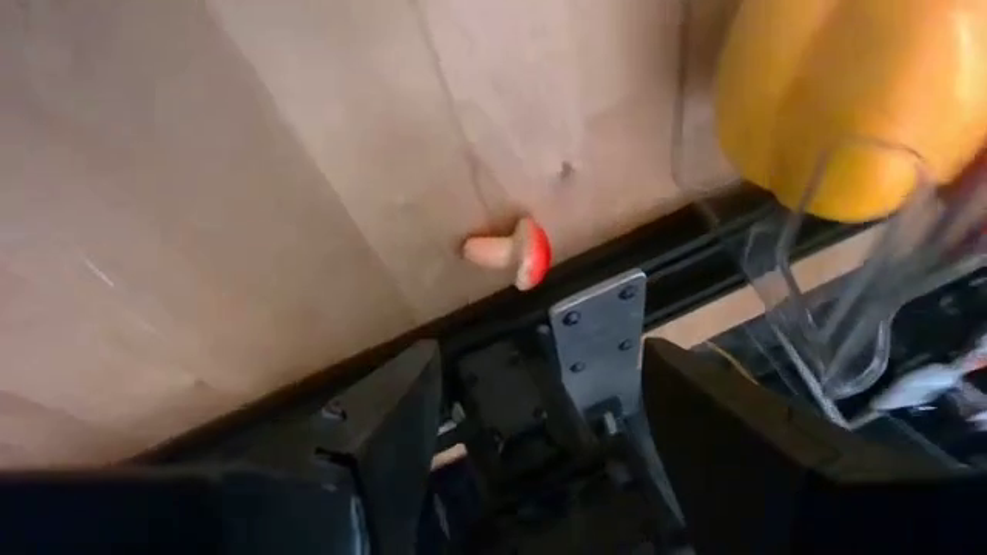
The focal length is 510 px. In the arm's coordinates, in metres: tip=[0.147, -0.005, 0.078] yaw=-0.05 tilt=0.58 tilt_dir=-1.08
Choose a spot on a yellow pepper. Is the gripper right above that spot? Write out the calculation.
Yellow pepper: at (844, 70)
Going straight down, the gripper lands at: (431, 132)
Gap right in the image: about 0.109 m
Gap up in the image: about 0.028 m
Image right, in the arm's axes = (cos(yaw), sin(yaw)) = (cos(-0.05), sin(-0.05)) = (0.999, -0.050)
Image up, in the arm's axes = (-sin(yaw), cos(yaw)) = (0.050, 0.999)
Move = gap right * image right + gap up * image up = 0.109 * (0.999, -0.050) + 0.028 * (0.050, 0.999) = (0.110, 0.023) m
New position = tip + move = (0.147, -0.005) + (0.110, 0.023) = (0.257, 0.018) m
Distance to move = sqrt(0.110^2 + 0.023^2) = 0.112 m
Lined up (within 0.02 m)? 0.112 >= 0.02, so no
